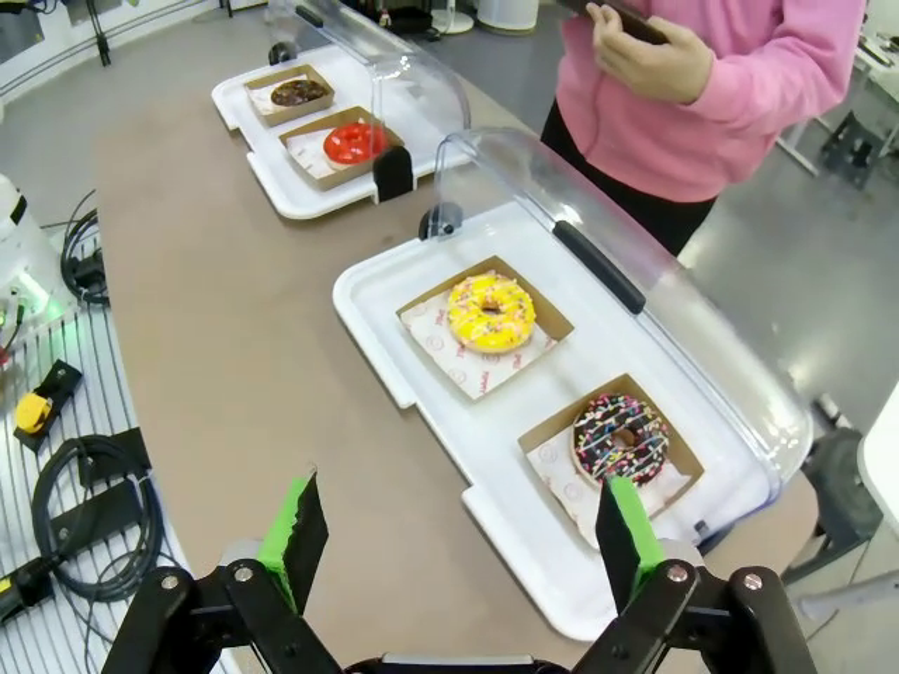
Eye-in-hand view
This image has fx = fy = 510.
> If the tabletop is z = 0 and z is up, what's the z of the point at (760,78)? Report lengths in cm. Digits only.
27.9
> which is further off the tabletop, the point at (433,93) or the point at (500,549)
point at (433,93)
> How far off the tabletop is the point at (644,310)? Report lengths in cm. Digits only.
19.4
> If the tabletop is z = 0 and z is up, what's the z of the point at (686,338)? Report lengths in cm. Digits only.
19.0
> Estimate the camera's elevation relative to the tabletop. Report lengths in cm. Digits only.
45.8
